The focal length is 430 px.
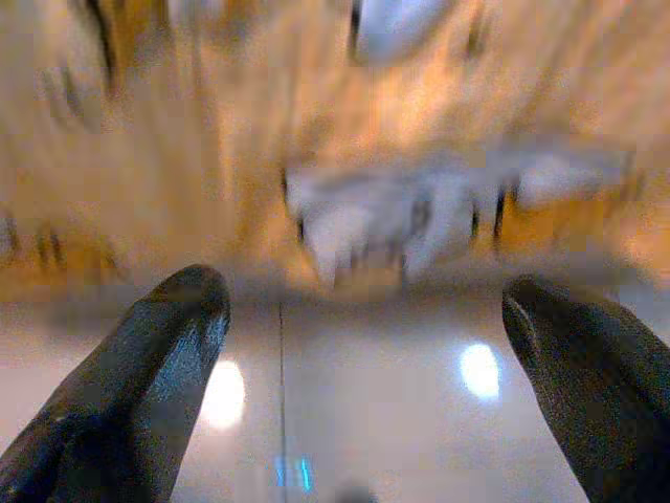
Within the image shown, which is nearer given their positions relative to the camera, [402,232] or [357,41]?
[357,41]

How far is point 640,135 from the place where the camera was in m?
0.306

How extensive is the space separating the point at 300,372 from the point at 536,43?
542mm

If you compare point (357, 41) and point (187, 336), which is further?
point (357, 41)

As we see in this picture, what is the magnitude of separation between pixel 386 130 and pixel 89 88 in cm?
17.9

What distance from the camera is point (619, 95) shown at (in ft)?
0.900

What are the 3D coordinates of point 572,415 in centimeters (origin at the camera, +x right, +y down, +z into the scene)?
(4.6, 3.2, 7.8)

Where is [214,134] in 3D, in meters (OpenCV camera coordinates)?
(-0.076, -0.074, 0.284)

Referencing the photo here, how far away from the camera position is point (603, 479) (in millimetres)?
70

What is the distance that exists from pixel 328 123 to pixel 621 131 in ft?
0.703

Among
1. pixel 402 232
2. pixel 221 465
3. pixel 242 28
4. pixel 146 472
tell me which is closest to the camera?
pixel 146 472

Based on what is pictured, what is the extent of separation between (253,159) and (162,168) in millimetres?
64

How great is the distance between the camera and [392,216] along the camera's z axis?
0.368 m

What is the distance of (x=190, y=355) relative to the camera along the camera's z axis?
0.076 m

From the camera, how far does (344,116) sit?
273mm

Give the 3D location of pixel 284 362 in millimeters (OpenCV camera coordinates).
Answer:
(-68, 182, 657)

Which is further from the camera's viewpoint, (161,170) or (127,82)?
(161,170)

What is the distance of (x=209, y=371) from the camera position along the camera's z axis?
91 millimetres

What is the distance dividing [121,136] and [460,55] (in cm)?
21.3

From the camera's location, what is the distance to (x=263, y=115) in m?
0.274

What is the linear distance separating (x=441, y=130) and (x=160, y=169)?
196 mm

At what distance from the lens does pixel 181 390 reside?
0.073 m

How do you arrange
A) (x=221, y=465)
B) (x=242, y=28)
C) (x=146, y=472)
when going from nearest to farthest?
(x=146, y=472) → (x=242, y=28) → (x=221, y=465)
